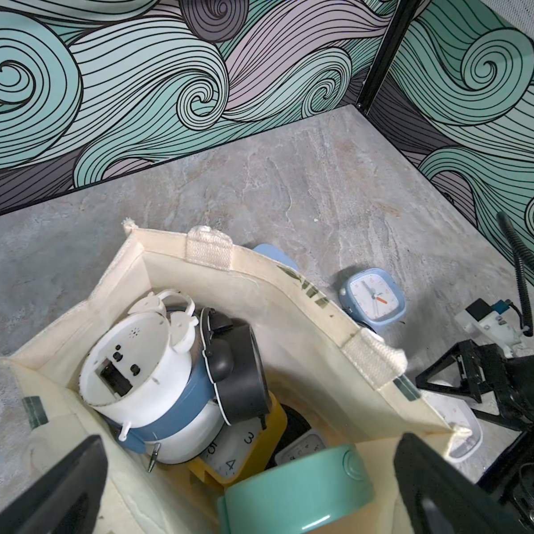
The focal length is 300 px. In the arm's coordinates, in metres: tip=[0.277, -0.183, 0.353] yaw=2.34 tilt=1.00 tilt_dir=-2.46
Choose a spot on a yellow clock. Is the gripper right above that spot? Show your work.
Yellow clock: pixel (237, 455)
Spot straight below the gripper: (220, 452)
Gap right in the picture ~ 0.018 m
Gap up in the picture ~ -0.002 m
Picture right, in the arm's axes = (cos(yaw), sin(yaw)) = (cos(2.34), sin(2.34)) = (-0.696, 0.718)
Picture up, in the arm's axes = (-sin(yaw), cos(yaw)) = (-0.718, -0.696)
Move = gap right * picture right + gap up * picture up = 0.018 * (-0.696, 0.718) + (-0.002) * (-0.718, -0.696) = (-0.011, 0.014) m
Goal = tip + move = (0.277, -0.183) + (-0.011, 0.014) = (0.266, -0.169) m
Distance to move = sqrt((-0.011)**2 + 0.014**2) = 0.018 m
Lined up (within 0.02 m)? 0.018 < 0.02, so yes
